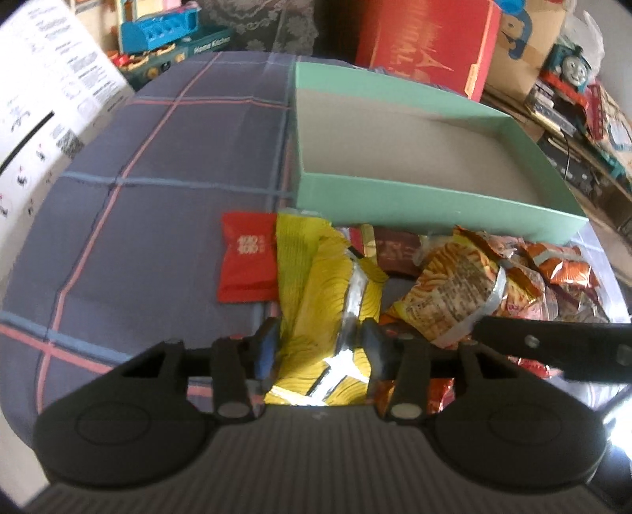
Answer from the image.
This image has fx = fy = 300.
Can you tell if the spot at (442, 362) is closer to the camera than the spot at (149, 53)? yes
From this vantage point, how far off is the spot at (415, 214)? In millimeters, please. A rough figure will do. 240 mm
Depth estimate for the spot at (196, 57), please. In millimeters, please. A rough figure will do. 451 mm
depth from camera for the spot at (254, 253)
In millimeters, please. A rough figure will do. 202 mm
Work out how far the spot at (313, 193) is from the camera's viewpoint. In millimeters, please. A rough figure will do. 213 mm
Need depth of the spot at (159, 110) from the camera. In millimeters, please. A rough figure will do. 318 mm
